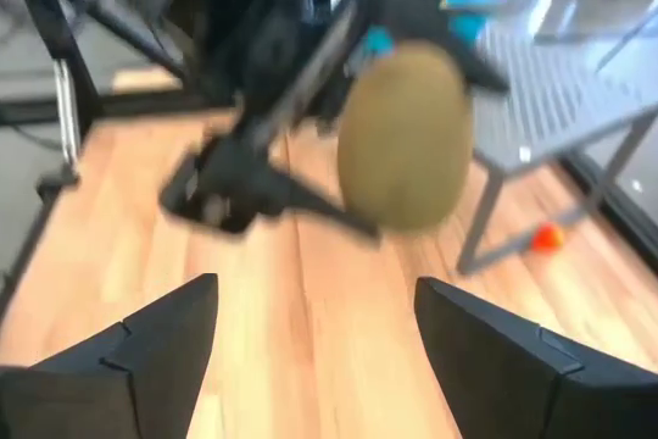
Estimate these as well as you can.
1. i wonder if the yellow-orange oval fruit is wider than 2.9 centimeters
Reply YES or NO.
YES
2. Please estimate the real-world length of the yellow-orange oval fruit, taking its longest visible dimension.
7.0 centimeters
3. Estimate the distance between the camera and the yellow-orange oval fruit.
14.1 centimeters
